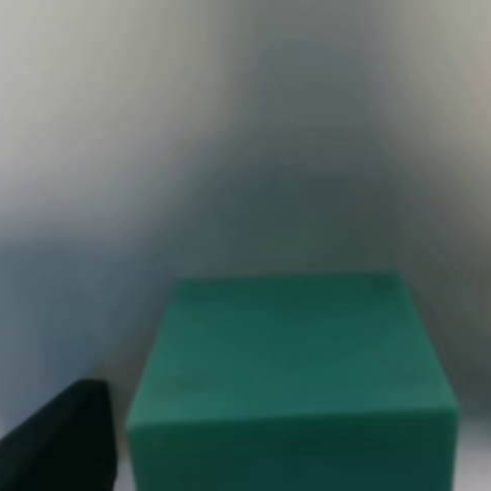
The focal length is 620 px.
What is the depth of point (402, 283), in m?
0.11
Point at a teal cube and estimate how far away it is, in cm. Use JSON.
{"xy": [300, 383], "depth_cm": 8.3}
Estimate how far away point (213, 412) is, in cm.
7.8
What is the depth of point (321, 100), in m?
0.10
